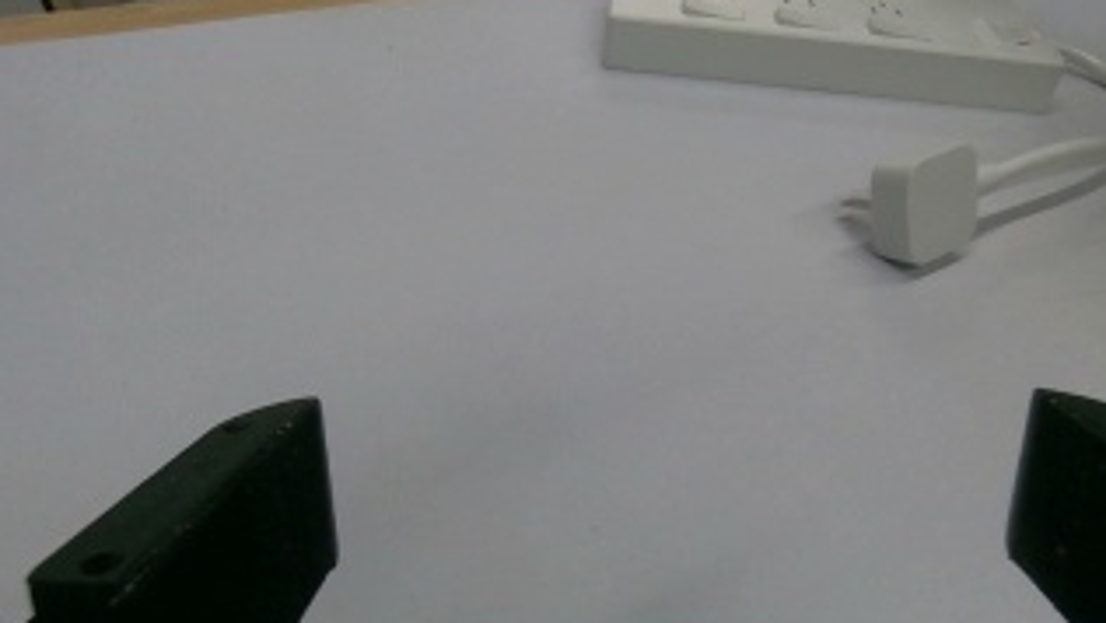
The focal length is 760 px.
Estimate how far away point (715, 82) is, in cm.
36.0
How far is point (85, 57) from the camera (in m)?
0.333
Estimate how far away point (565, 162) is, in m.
0.300
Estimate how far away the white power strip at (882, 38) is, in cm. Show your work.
True size: about 21.0 cm
Edge pixels: (609, 10), (1058, 57)
Apparent size = sqrt((1058 - 609)^2 + (57 - 10)^2) = 451 px
Depth = focal length * true size / apparent size = 760 * 21.0 / 451 = 35.4 cm
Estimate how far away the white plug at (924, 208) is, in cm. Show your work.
True size: about 3.5 cm
Edge pixels: (924, 159), (924, 264)
Apparent size = 264 - 159 = 105 px
Depth = focal length * true size / apparent size = 760 * 3.5 / 105 = 25.3 cm
